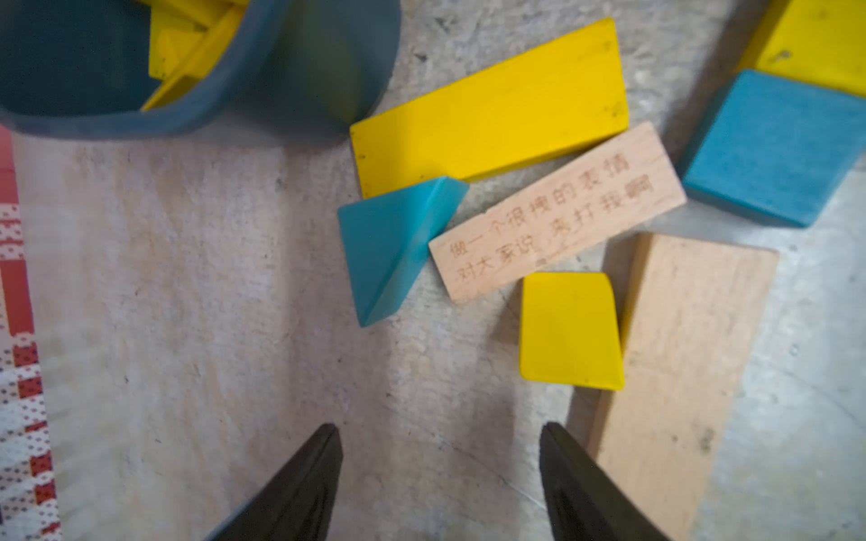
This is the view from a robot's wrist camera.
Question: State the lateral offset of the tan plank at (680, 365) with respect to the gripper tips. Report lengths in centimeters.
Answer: Right: 7.0 centimeters.

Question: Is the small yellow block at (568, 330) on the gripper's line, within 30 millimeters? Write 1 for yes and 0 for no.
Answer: 0

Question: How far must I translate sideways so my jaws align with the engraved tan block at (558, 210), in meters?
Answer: Right: 0.037 meters.

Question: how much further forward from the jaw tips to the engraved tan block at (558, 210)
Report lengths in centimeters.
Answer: Approx. 3.0 centimeters.

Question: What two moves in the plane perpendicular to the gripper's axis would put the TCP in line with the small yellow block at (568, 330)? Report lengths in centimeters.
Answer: Right: 4.1 centimeters, then up: 2.8 centimeters.

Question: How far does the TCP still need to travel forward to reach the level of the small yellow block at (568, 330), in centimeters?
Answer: Approx. 1.5 centimeters.

